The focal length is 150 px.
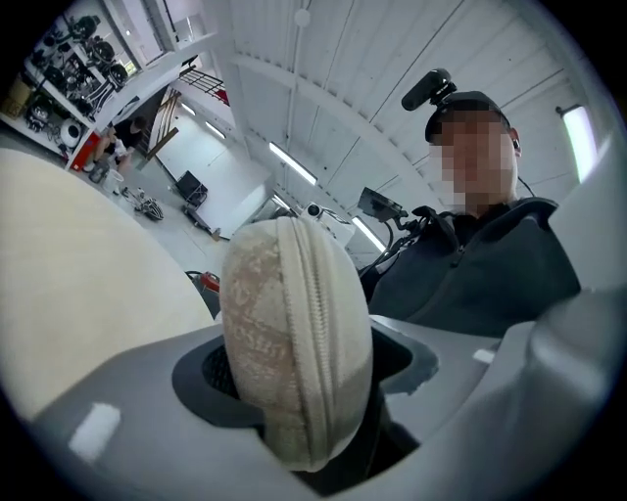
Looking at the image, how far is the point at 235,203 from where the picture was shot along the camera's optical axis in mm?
4315

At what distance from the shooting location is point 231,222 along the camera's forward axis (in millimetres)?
4701

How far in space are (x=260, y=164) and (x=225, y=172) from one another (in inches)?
45.90

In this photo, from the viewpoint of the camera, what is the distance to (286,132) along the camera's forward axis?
8.320 feet

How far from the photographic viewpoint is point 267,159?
4.001 meters

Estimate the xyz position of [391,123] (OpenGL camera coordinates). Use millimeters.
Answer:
(905, 1365, -1232)

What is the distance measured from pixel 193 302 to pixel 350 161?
2.590 m

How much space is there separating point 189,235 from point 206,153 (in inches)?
128.32

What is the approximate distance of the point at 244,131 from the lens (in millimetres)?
3171

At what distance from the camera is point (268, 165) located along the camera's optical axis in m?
4.355

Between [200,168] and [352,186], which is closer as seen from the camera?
[352,186]

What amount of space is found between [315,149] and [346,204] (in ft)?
4.527

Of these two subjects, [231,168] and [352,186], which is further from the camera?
[231,168]

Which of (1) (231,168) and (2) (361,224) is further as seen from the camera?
(1) (231,168)

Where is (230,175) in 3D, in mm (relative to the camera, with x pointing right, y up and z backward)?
(-2566, 2330, -4236)

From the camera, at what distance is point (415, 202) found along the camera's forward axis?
72.07 inches

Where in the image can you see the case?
(289, 342)

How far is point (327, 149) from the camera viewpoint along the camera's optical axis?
226.7 centimetres
